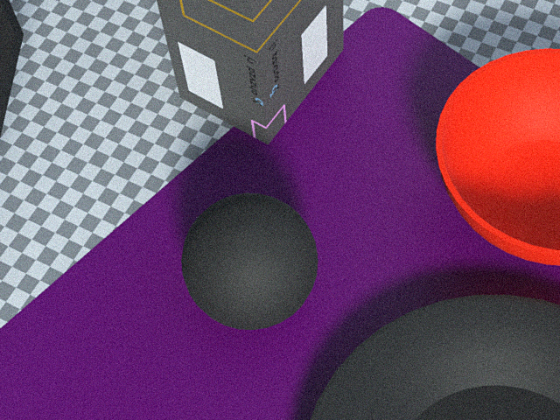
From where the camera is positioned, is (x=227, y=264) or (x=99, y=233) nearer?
(x=227, y=264)

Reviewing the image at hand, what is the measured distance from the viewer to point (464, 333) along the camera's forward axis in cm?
49.0

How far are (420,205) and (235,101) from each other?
115mm

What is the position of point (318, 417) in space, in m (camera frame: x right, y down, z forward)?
(0.018, 0.096, 0.467)

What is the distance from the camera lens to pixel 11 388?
1.657ft

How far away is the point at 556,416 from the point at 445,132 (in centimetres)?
15.0

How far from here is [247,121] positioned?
0.560 m

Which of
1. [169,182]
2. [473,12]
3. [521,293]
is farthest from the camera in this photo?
[473,12]

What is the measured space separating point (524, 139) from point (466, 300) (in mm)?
111

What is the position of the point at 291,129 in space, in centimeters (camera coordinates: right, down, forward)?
(0.7, -4.6, 57.3)

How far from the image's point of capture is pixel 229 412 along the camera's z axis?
49.2cm

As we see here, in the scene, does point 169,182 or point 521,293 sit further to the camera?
point 169,182

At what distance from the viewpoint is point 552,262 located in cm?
47.9

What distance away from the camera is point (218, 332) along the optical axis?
51.3cm

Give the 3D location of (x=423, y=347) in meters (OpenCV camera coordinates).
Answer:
(0.069, 0.067, 0.488)

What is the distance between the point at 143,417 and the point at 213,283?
0.081 m

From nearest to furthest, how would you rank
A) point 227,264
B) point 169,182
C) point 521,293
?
point 227,264, point 521,293, point 169,182

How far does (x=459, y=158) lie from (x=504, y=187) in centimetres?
3.1

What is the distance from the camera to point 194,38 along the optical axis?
522 millimetres

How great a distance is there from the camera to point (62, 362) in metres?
0.510

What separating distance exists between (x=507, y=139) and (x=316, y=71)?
11.4cm

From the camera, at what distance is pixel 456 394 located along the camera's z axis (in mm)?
486

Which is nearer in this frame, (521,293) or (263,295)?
(263,295)
